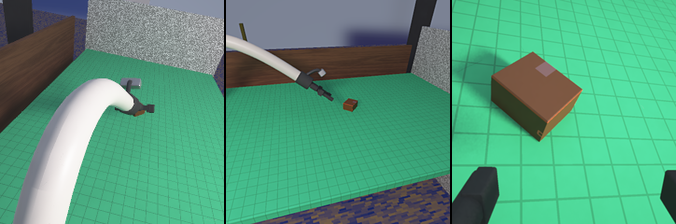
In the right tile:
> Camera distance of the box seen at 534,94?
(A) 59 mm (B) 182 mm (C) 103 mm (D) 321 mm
B
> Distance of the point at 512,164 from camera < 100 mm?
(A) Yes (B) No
B
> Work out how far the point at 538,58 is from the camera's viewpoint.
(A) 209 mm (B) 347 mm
A
